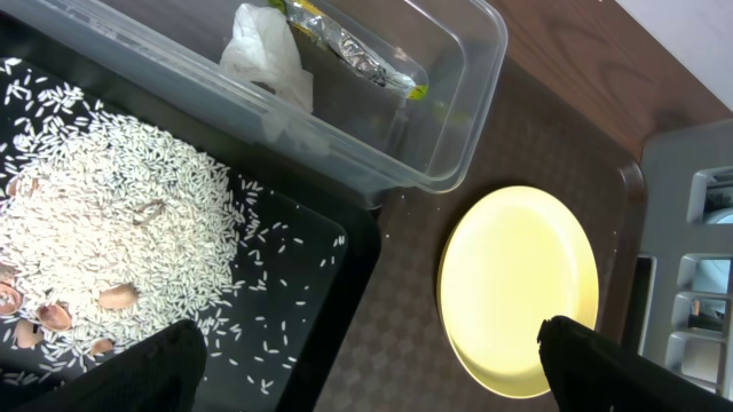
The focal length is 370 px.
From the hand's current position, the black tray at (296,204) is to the left.
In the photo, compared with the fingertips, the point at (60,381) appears lower.
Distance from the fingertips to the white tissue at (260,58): 21.8 centimeters.
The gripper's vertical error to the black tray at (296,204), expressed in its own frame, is 4.8 centimeters down.
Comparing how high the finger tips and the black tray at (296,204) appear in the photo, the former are lower.
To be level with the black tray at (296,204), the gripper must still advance 17.9 centimeters.
